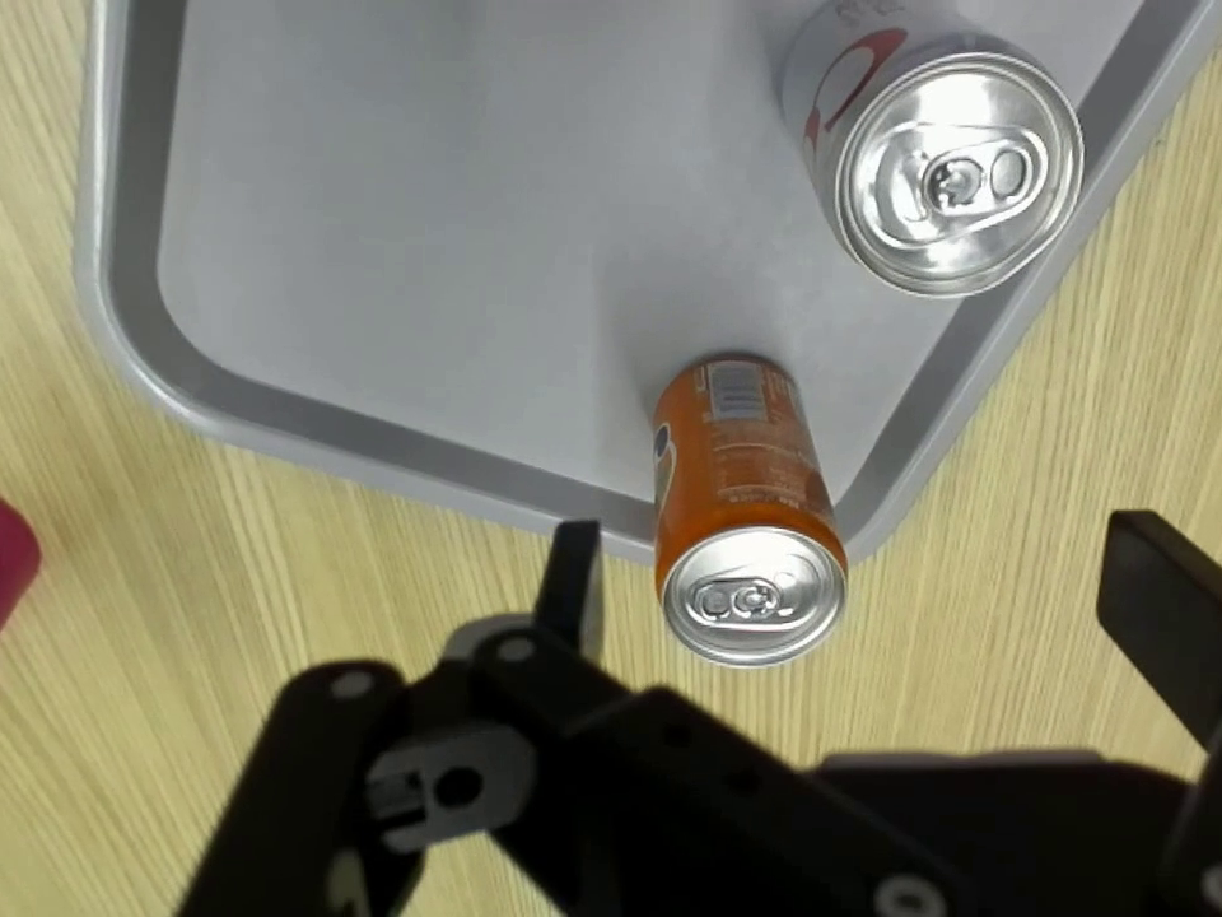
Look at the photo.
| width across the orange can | 0.053 m. |
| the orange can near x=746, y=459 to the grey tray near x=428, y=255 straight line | 0.132 m. |
